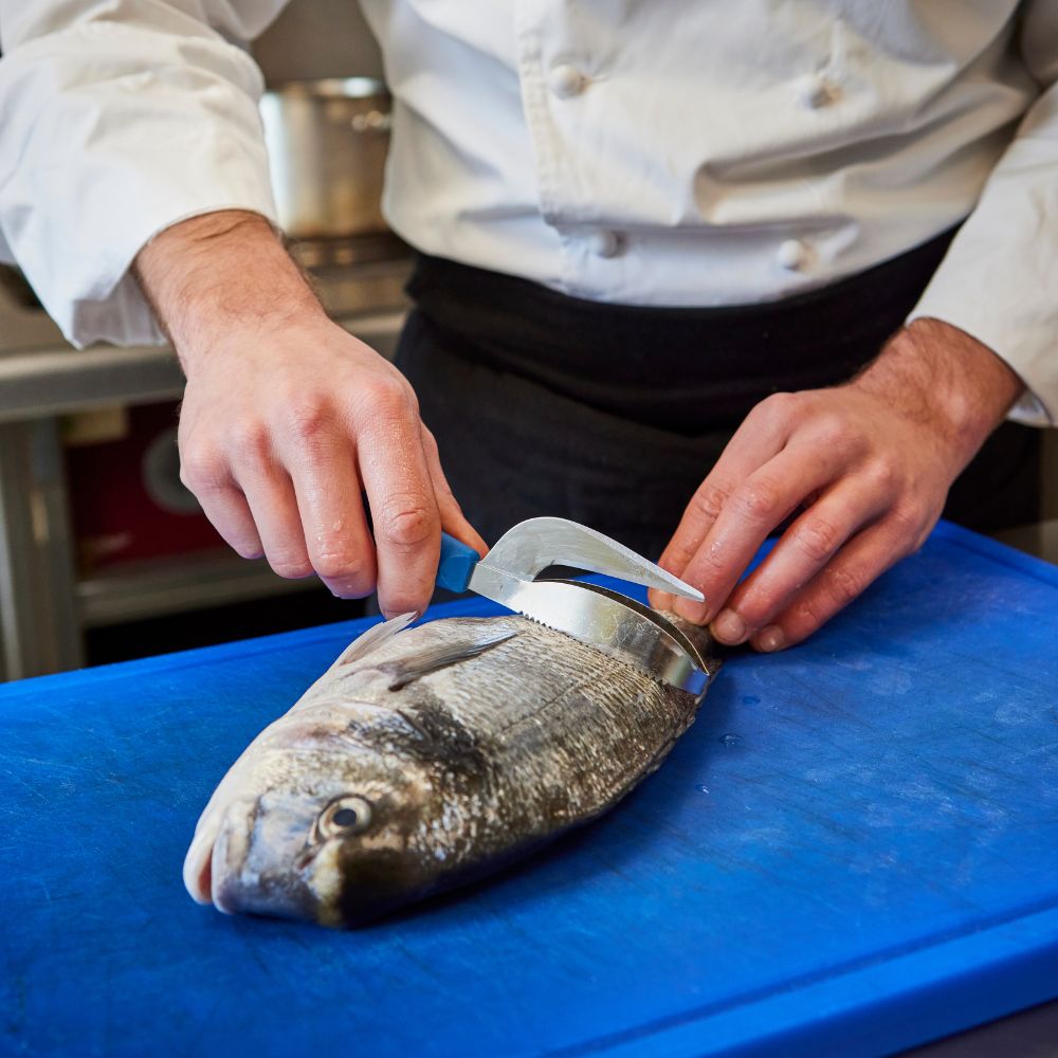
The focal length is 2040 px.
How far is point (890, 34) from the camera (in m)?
1.084
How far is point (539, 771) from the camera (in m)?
0.851
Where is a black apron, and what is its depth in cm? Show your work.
Position in the image: (645, 391)
Edges: (418, 391), (1037, 434)
Apparent span = √((1037 − 418)² + (434 − 391)²) = 620 px
Physical span ≈ 35.1 cm
Distance = focal length × physical span ÷ apparent span = 2040 × 35.1 ÷ 620 = 115.5 cm
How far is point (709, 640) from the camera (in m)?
0.998
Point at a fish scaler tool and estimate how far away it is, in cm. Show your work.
Position in the image: (581, 598)
Edges: (443, 534), (708, 672)
Apparent span = √((708 − 443)² + (672 − 534)²) = 299 px
Physical span ≈ 13.8 cm
Distance = focal length × physical span ÷ apparent span = 2040 × 13.8 ÷ 299 = 94.2 cm
